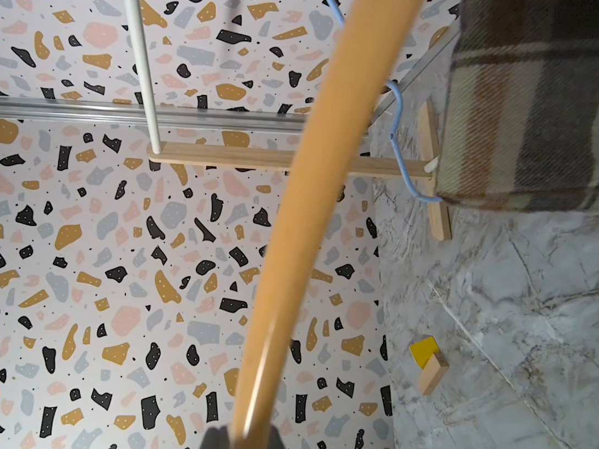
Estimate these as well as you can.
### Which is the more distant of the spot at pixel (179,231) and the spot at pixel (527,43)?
spot at pixel (179,231)

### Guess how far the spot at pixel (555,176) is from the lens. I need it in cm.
25.4

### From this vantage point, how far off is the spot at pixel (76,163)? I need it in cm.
74.2

